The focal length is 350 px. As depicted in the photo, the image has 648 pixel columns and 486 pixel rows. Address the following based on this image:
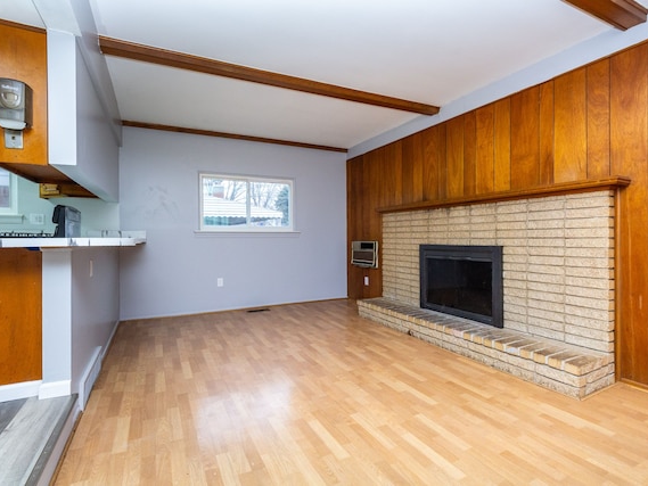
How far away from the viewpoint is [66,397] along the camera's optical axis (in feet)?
6.34

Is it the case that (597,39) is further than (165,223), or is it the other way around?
(165,223)

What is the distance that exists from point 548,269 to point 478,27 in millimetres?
1862

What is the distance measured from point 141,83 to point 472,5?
2806 millimetres

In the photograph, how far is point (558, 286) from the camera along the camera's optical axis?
2600mm

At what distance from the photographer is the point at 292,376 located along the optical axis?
8.43 feet

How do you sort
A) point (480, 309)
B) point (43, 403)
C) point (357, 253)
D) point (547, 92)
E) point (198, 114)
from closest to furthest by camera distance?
point (43, 403) → point (547, 92) → point (480, 309) → point (198, 114) → point (357, 253)

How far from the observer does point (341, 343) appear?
3334 millimetres

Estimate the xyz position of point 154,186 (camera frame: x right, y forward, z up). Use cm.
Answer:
(-214, 447, 72)

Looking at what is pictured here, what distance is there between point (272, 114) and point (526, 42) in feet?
8.49

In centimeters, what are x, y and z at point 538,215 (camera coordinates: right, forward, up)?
(174, 276, 22)

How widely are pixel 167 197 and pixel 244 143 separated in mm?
1270

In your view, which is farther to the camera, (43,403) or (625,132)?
(625,132)

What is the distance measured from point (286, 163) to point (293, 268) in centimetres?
158

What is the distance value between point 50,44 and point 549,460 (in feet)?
10.4

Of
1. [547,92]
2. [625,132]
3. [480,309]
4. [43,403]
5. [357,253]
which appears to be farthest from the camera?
[357,253]

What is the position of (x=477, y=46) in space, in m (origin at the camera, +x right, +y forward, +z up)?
(1.17, 2.61, 1.50)

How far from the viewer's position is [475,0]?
6.88 feet

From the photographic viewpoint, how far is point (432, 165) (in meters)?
3.96

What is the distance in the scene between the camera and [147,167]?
4432mm

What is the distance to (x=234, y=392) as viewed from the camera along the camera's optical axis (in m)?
2.33

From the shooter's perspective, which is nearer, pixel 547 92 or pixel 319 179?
pixel 547 92

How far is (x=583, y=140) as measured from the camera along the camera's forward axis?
2.53 m
